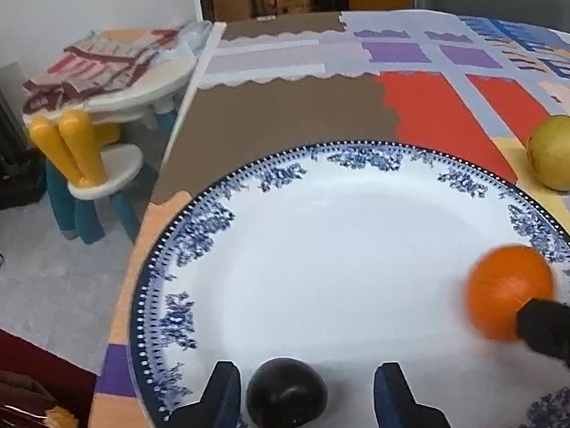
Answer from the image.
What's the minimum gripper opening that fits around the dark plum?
27 mm
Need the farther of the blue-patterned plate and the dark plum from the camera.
the blue-patterned plate
